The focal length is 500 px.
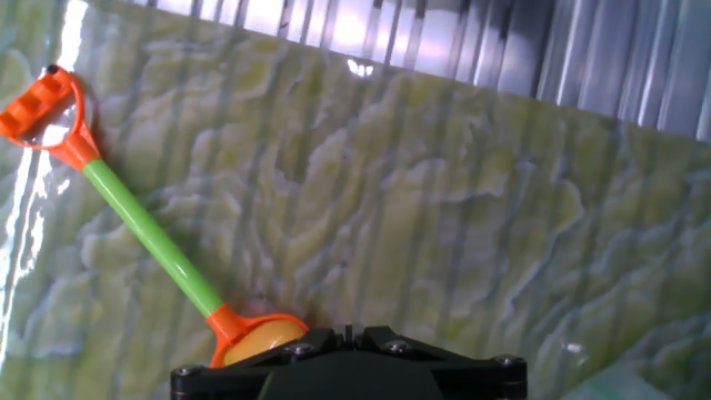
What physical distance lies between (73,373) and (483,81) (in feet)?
1.505

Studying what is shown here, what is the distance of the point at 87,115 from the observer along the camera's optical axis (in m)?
0.451

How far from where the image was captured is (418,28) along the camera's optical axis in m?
0.462

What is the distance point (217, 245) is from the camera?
458mm

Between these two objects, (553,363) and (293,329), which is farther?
(553,363)

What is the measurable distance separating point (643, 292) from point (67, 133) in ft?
1.795

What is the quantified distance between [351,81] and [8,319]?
14.84 inches

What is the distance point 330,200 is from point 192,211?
125mm

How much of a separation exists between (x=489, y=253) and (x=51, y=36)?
0.441 metres

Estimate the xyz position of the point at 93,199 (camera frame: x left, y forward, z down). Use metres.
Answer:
(0.238, 0.453, 0.004)

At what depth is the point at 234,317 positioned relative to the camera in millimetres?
431

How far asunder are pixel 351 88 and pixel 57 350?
357 millimetres

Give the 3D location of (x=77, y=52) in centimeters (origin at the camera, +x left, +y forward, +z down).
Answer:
(25.1, 45.0, -12.7)

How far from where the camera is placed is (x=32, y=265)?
452 millimetres

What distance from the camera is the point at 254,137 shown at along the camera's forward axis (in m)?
0.457

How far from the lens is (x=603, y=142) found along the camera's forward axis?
469 mm

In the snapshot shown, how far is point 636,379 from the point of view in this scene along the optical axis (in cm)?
42.3

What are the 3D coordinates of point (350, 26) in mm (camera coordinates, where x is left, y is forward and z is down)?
(8, 460, -155)

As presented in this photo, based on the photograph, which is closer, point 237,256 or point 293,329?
point 293,329

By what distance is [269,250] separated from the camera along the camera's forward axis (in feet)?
1.508

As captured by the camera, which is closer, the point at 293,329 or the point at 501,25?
the point at 293,329
